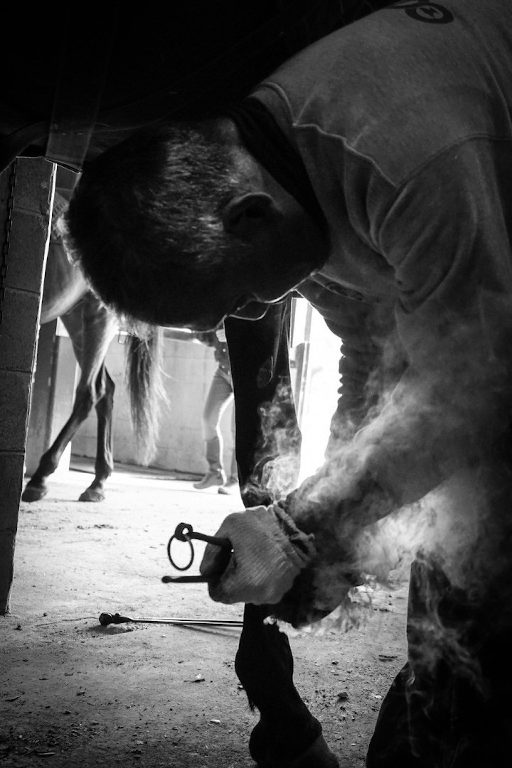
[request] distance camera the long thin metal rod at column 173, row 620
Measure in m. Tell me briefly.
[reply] About 3.38 m from the camera.
